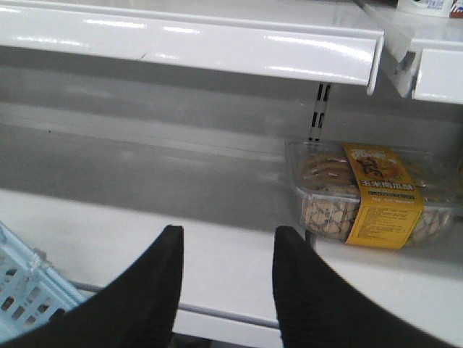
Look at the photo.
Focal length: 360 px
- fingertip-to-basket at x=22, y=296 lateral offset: Left 207 millimeters
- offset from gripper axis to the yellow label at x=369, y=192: Right 172 millimeters and down 123 millimeters
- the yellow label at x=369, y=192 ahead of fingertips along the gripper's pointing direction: 292 millimeters
